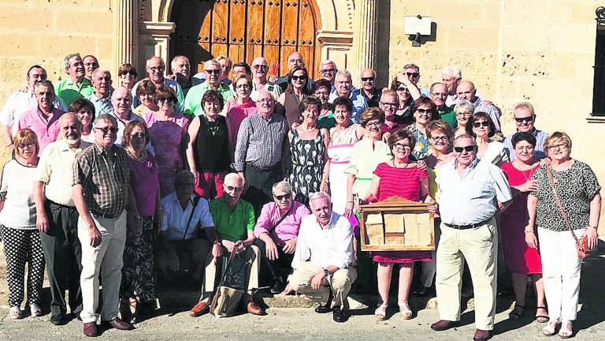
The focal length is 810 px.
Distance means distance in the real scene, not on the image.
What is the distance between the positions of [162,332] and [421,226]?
214cm

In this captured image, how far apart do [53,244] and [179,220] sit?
104 centimetres

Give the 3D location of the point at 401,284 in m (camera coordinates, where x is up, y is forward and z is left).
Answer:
(-0.91, 6.52, -0.79)

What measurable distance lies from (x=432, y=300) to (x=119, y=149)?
9.34ft

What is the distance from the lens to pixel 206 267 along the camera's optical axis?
6457 mm

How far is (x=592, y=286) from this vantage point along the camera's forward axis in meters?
7.61

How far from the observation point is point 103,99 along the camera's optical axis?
7.02 meters

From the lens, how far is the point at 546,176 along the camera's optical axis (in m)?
6.21

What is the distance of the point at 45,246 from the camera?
19.6ft

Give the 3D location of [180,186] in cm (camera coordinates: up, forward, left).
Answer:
(-13, 653, 98)

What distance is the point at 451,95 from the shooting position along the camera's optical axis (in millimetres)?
8055

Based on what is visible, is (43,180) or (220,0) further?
(220,0)

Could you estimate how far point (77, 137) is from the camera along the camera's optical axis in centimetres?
586

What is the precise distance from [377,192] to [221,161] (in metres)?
1.48

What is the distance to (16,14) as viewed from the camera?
8.62 metres

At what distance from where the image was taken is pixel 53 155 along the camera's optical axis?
5.81 meters

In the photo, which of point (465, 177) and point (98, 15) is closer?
point (465, 177)

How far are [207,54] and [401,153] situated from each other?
145 inches

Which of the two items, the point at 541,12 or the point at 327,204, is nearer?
the point at 327,204

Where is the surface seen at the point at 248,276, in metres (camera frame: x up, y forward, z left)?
(-0.85, 6.50, 0.43)

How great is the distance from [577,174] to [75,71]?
4421mm
